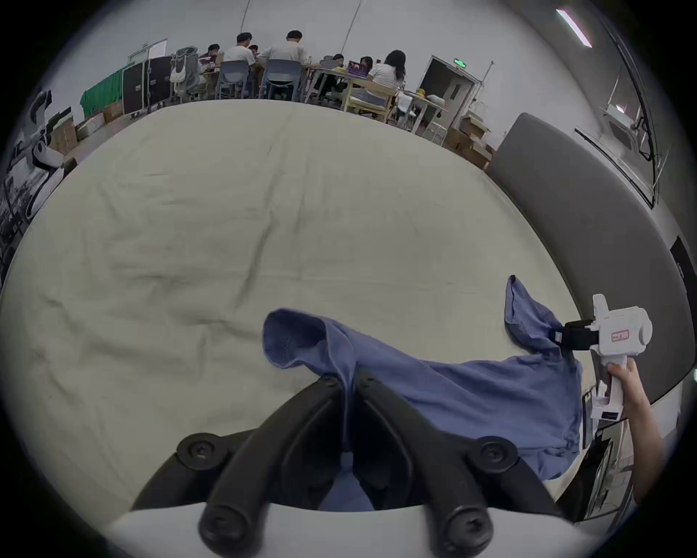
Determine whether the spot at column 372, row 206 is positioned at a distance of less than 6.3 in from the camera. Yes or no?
No.
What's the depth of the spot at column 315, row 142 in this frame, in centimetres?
About 44.6 cm.
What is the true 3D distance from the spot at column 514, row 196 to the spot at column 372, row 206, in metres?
About 0.999 m.
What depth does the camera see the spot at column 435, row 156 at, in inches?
About 28.7 in.
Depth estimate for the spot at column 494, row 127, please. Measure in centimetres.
About 409.8 cm.
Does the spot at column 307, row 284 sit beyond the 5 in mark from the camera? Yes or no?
Yes.
